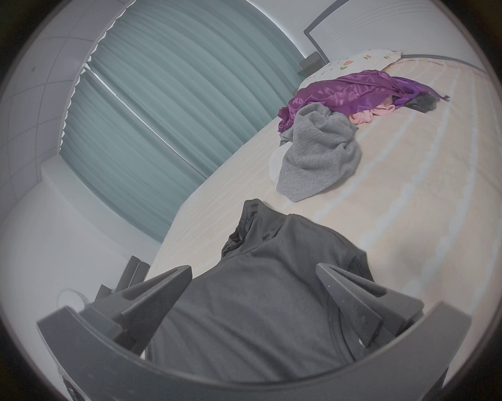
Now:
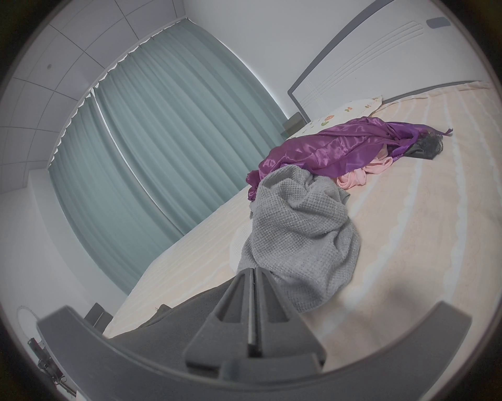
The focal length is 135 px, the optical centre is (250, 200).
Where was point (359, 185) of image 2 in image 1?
[366, 122]
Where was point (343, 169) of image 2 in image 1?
[355, 109]
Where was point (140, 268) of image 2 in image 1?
[169, 215]
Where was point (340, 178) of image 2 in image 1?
[352, 115]
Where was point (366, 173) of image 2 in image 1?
[373, 114]
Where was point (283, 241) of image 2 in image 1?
[313, 147]
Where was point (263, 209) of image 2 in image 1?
[300, 128]
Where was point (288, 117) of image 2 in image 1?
[305, 56]
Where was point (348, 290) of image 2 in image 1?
[352, 178]
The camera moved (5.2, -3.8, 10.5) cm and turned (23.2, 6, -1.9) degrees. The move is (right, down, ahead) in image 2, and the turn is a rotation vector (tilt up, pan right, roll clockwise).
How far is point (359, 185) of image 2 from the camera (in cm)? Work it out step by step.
Same point in image 1: (366, 122)
Lens distortion: too large to triangulate
Estimated depth ≈ 20.9 cm
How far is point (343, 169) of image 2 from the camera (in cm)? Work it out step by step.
Same point in image 1: (355, 109)
Lens distortion: too large to triangulate
Estimated depth ≈ 22.9 cm
